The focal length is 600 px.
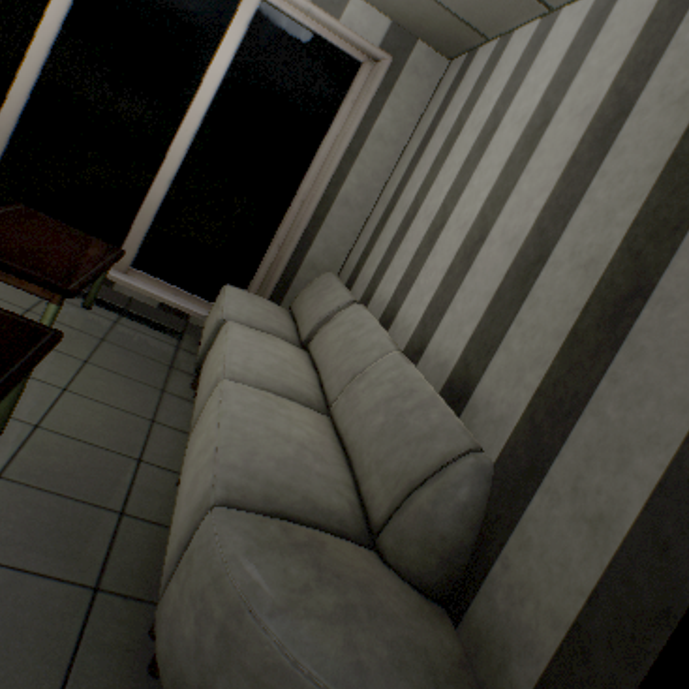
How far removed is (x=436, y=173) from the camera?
4.22 m

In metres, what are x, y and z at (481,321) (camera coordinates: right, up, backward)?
(0.63, 0.11, -2.66)

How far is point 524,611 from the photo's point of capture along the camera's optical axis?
1698 mm

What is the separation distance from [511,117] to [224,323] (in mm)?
2357

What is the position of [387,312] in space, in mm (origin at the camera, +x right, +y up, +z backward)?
(303, 217, -3912)

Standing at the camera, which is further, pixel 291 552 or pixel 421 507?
pixel 421 507

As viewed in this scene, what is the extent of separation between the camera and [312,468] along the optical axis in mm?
2538

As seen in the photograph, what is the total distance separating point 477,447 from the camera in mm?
2204

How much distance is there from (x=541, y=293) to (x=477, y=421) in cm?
57

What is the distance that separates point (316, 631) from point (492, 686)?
0.53m

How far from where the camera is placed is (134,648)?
7.16 ft

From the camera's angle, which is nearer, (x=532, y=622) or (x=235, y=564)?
(x=532, y=622)

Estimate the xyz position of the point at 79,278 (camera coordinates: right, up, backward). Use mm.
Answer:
(-1545, 405, -3806)

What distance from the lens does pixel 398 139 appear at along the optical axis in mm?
5435

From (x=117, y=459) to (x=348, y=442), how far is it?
120 cm

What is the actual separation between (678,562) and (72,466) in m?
2.61

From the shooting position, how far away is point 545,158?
2740 mm

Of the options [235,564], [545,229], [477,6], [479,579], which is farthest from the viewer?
[477,6]

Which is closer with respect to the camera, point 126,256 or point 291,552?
point 291,552

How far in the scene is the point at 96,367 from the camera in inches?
162

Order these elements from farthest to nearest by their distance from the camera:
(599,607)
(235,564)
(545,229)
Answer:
(545,229), (235,564), (599,607)

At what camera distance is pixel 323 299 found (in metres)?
4.82

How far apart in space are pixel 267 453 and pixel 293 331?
7.83ft
